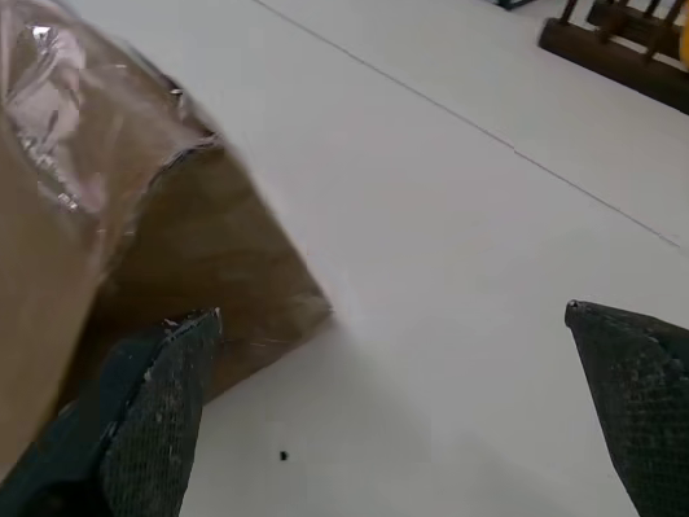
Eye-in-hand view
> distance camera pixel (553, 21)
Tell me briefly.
425 millimetres or so.
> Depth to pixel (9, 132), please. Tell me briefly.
Close to 117 millimetres.
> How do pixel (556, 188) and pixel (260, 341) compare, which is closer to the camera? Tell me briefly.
Pixel (260, 341) is in front.
